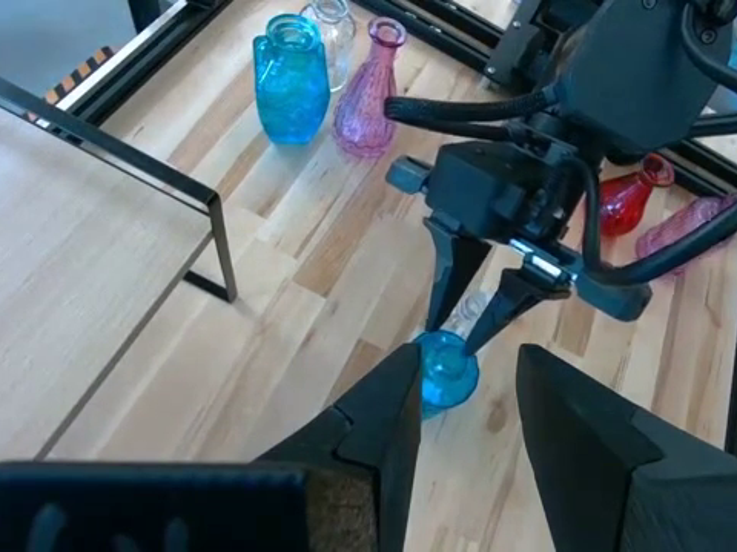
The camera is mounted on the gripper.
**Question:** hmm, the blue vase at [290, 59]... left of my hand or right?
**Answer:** left

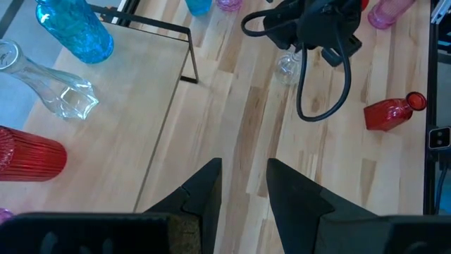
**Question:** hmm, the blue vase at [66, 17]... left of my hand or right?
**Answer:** left

